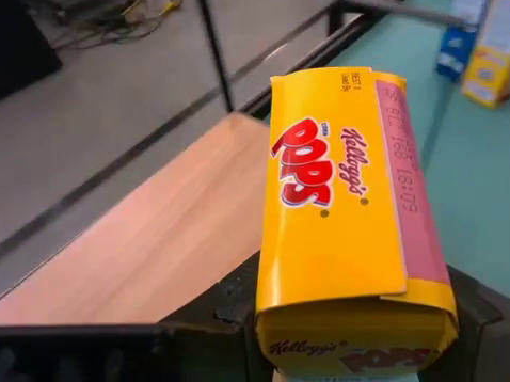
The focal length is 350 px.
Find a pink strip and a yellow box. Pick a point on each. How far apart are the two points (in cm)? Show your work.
Pink strip: pixel (426, 268), depth ≈ 6.6 cm
Yellow box: pixel (357, 303), depth ≈ 6.4 cm
Difference across the image ≈ 1.5 cm
Depth difference = 6.6 − 6.4 = 0.2 cm
Total distance = √(difference across the image² + depth difference²) = √(1.5² + 0.2²) = 1.5 cm
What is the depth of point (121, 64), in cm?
228.3
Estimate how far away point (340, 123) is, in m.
0.084
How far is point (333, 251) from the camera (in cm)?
6.6
